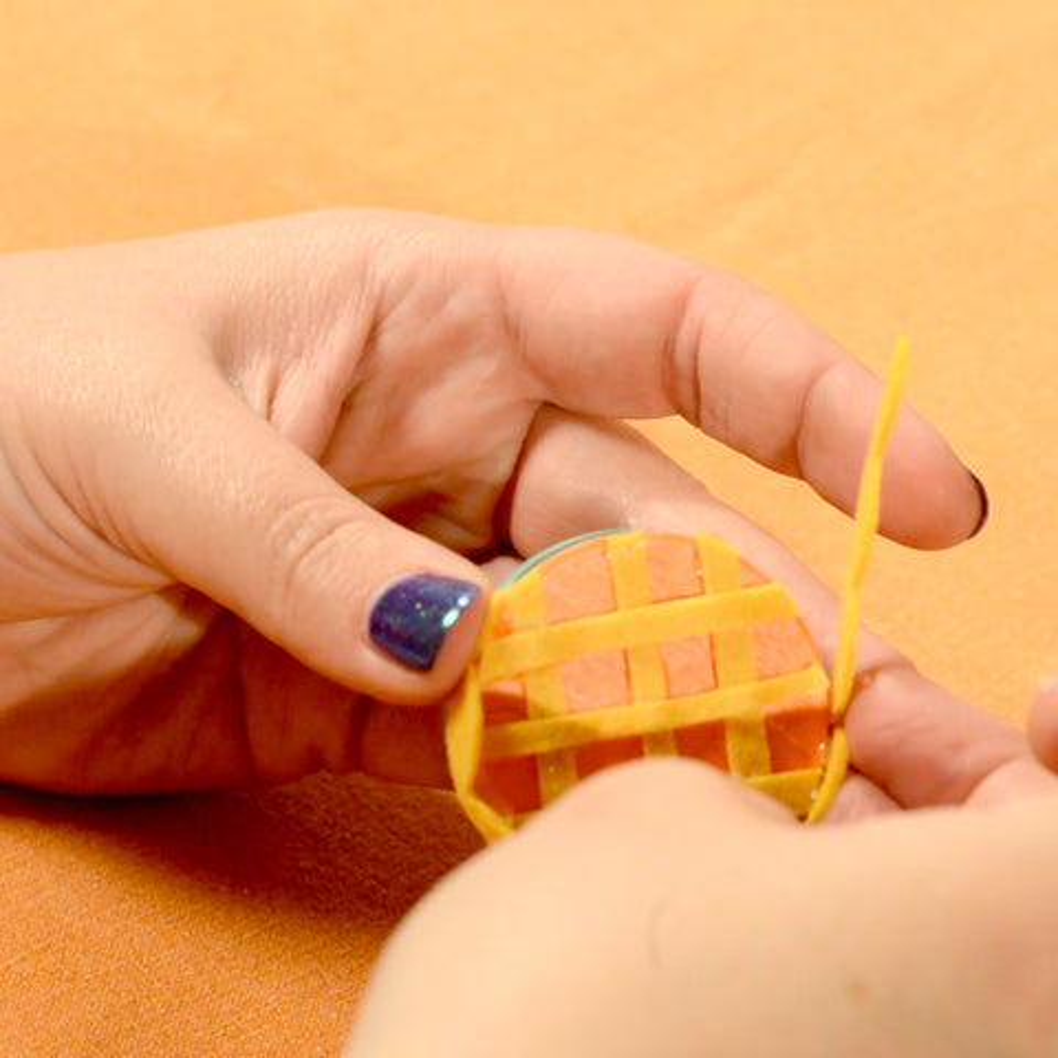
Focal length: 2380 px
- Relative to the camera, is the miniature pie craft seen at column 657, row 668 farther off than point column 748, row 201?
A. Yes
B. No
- B. No
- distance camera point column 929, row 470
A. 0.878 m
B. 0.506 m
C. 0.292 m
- C. 0.292 m
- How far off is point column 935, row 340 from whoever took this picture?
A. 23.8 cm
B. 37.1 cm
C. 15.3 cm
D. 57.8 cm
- B. 37.1 cm
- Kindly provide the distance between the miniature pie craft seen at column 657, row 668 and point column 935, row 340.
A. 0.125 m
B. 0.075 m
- A. 0.125 m
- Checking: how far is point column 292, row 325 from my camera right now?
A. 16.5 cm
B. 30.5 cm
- B. 30.5 cm
